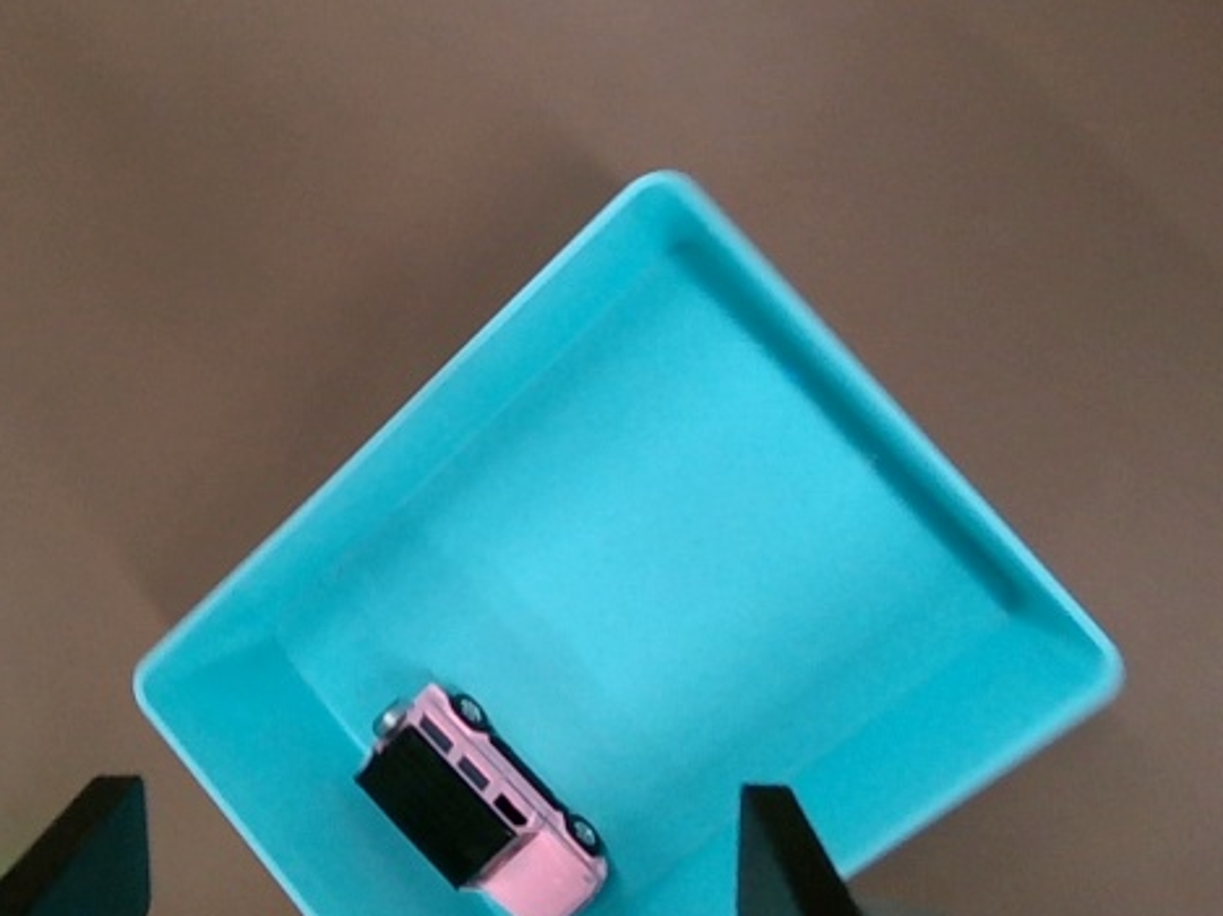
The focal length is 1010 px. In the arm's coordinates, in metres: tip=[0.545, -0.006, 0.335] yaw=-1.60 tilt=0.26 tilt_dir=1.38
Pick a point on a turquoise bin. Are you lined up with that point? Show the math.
Turquoise bin: pixel (653, 525)
Where the gripper would land: (663, 513)
Error right in the image ≈ -0.005 m
Error up in the image ≈ -0.006 m
Image right, in the arm's axes = (cos(yaw), sin(yaw)) = (cos(-1.60), sin(-1.60)) = (-0.029, -1.000)
Image up, in the arm's axes = (-sin(yaw), cos(yaw)) = (1.000, -0.029)
Move = error right × image right + error up × image up = -0.005 × (-0.029, -1.000) + (-0.006) × (1.000, -0.029) = (-0.006, 0.005) m
New position = tip + move = (0.545, -0.006) + (-0.006, 0.005) = (0.539, -0.001) m
Length of the move = √((-0.006)² + 0.005²) = 0.008 m
Lined up (within 0.02 m)? 0.008 < 0.02, so yes
